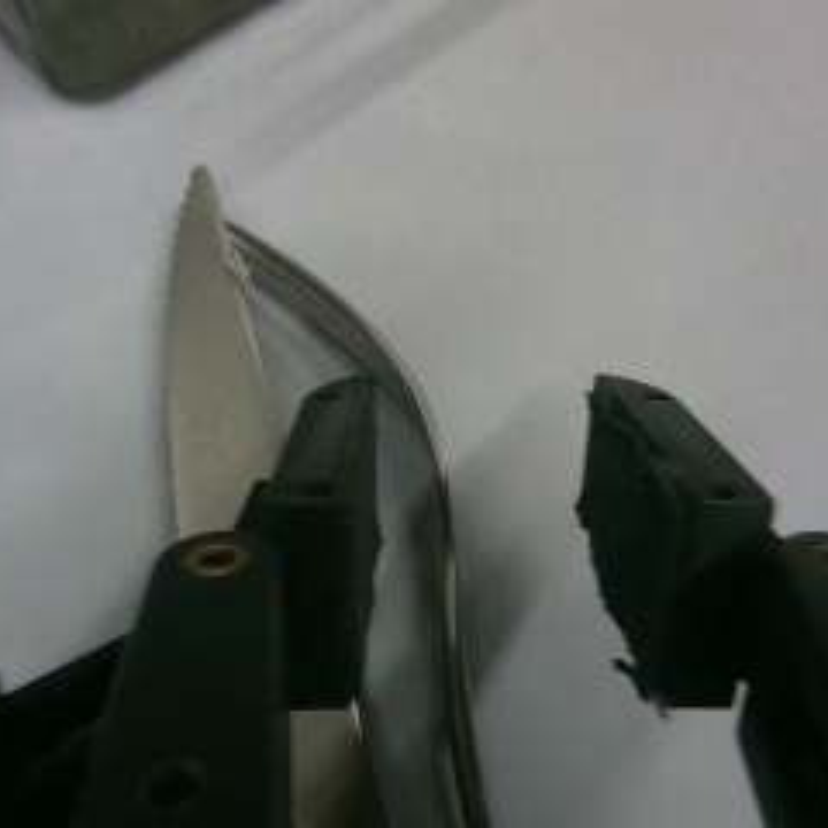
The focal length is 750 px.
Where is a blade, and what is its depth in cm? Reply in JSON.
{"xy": [222, 405], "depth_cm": 12.1}
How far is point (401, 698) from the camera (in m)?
0.111
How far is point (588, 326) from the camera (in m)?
0.142
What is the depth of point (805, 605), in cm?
6.3
